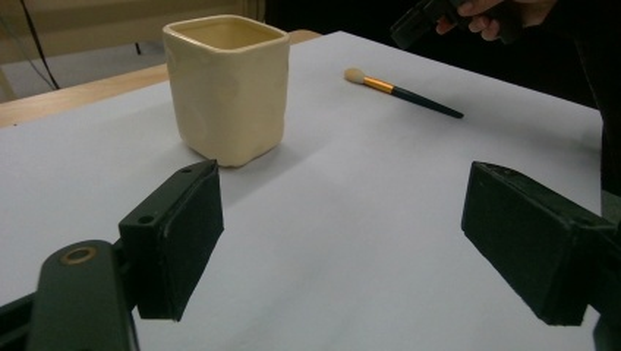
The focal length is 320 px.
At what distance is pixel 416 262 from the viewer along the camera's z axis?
9.42 inches

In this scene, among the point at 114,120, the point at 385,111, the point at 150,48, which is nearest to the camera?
the point at 114,120

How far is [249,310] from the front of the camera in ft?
0.648

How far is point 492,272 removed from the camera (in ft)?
0.784

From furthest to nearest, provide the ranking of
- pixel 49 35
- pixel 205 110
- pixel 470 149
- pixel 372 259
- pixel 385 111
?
pixel 49 35, pixel 385 111, pixel 470 149, pixel 205 110, pixel 372 259

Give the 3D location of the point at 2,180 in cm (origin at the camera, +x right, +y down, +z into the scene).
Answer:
(-25.3, 0.4, 25.9)

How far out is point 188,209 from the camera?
78 millimetres

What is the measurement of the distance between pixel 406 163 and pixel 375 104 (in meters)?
0.129

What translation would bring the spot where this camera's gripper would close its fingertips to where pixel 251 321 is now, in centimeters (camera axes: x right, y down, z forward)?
(-4.6, 8.6, 8.1)

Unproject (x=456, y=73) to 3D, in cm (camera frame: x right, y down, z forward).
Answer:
(25.5, -17.8, 55.3)

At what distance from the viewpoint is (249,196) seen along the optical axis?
0.903ft

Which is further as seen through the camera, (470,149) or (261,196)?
(470,149)

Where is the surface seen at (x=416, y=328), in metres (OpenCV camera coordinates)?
(0.067, 0.096, 0.199)

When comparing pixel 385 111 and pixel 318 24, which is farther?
pixel 318 24

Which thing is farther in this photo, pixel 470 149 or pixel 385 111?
pixel 385 111

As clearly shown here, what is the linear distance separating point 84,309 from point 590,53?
488mm

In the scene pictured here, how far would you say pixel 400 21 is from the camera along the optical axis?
15.53 inches

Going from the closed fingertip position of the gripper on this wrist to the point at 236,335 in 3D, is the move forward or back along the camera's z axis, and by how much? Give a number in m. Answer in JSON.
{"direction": "forward", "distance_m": 0.073}

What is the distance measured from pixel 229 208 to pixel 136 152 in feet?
0.393

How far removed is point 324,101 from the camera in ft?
1.402

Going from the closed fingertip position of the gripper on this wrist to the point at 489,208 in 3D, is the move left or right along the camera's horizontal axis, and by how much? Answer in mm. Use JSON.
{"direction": "right", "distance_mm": 41}

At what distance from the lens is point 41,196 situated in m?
0.250

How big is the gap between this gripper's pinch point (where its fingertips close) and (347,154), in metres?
0.231

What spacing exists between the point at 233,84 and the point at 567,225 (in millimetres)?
223

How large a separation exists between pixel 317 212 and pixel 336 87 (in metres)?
0.257

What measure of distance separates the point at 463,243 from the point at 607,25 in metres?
0.296

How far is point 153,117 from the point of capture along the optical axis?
1.167ft
